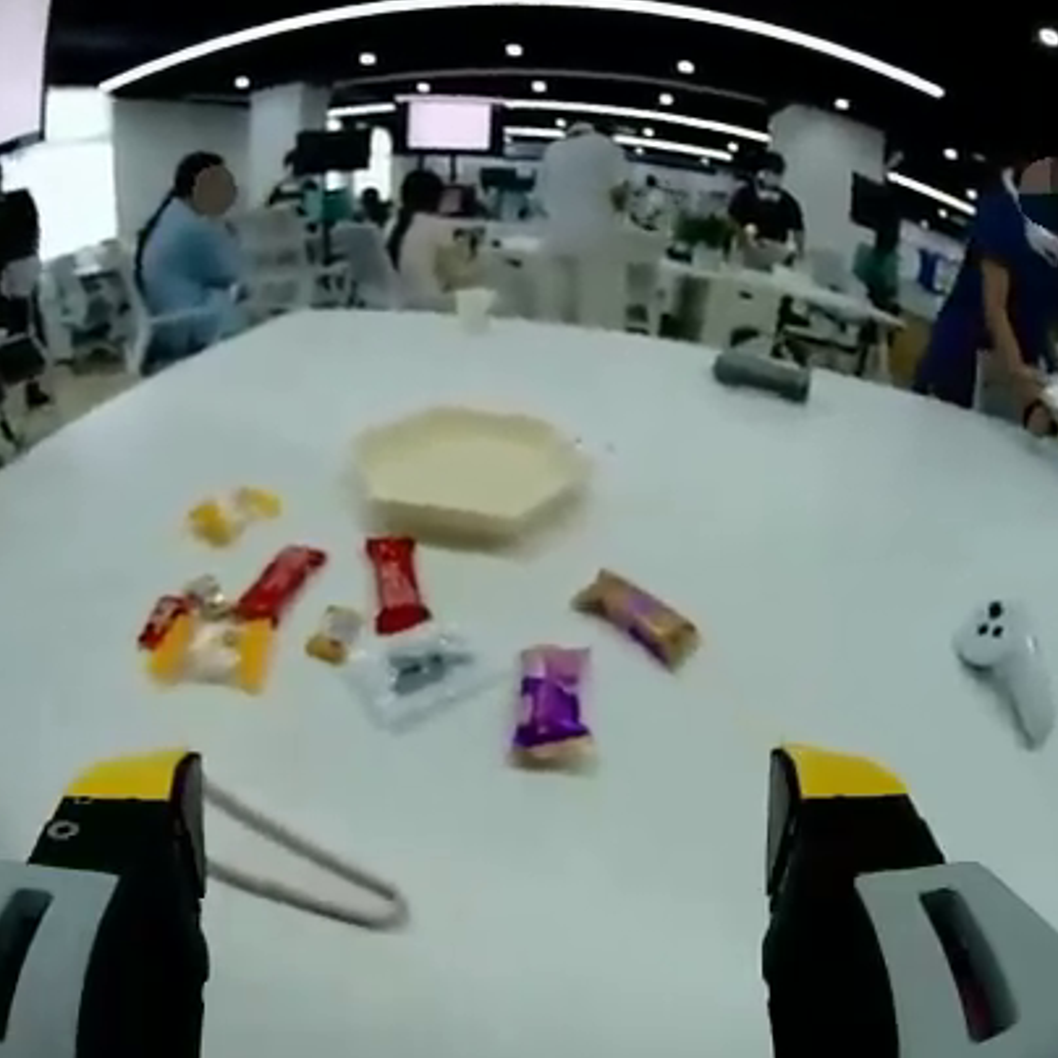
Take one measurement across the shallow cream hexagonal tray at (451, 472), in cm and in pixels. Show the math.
True span ≈ 20.2 cm
Opposite edges: (356, 468), (584, 479)
Span in the image = sqrt((584 - 356)^2 + (479 - 468)^2) = 228 px
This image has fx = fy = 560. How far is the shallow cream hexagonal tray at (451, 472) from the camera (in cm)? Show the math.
Depth = focal length * true span / span in the image = 560 * 20.2 / 228 = 49.6 cm
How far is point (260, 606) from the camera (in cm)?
33.5
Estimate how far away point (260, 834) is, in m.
0.213
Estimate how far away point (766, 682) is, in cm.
31.0
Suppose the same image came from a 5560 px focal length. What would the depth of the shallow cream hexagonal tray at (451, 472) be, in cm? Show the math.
Depth = focal length * true span / span in the image = 5560 * 20.2 / 228 = 492.6 cm
